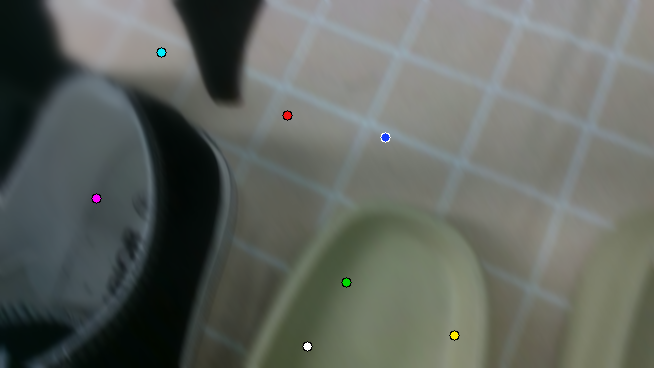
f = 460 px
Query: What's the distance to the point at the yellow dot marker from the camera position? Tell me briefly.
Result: Approximately 186 millimetres.
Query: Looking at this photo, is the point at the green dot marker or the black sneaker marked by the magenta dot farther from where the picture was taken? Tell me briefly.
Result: The black sneaker marked by the magenta dot.
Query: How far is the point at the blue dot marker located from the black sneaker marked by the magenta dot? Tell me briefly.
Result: Close to 148 millimetres.
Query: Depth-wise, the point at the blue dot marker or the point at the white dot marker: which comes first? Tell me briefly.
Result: The point at the white dot marker is nearer.
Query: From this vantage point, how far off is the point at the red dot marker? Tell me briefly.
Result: The depth is 239 millimetres.
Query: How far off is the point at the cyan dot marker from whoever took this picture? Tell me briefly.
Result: Close to 253 millimetres.
